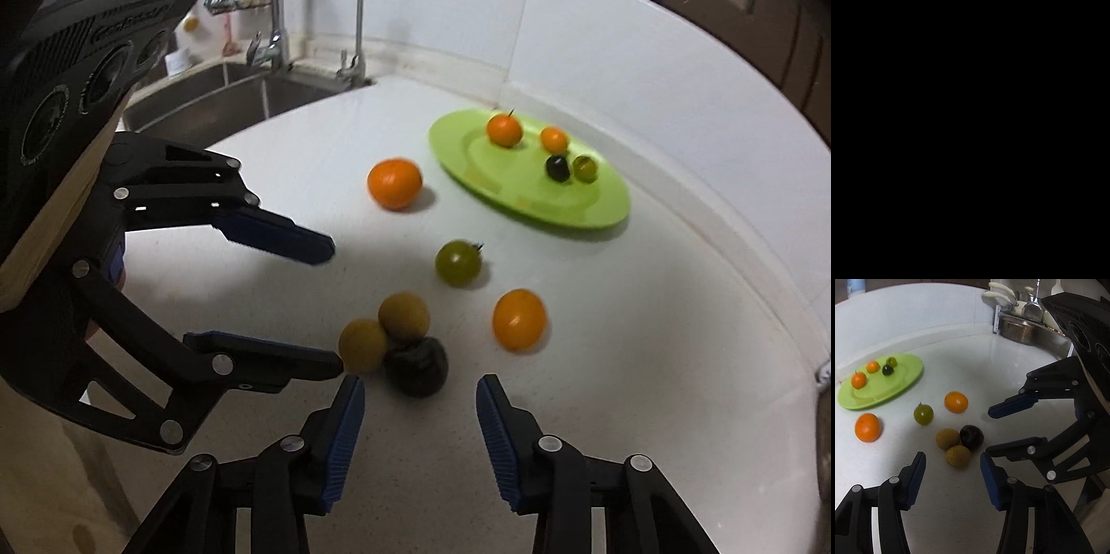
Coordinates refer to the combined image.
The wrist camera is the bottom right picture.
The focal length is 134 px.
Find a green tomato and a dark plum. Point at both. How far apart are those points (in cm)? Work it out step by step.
Green tomato: pixel (923, 414), depth ≈ 17.4 cm
Dark plum: pixel (971, 437), depth ≈ 14.8 cm
Offset across the image ≈ 6.6 cm
Depth offset = 17.4 − 14.8 = 2.6 cm
Straight-line distance = √(offset across the image² + depth offset²) = √(6.6² + 2.6²) = 7.1 cm
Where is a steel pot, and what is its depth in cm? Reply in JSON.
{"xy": [1017, 330], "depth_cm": 44.4}
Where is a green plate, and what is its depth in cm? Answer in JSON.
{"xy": [901, 379], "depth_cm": 25.7}
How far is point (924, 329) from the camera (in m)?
0.387
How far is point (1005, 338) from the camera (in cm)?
51.3
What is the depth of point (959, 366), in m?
0.301
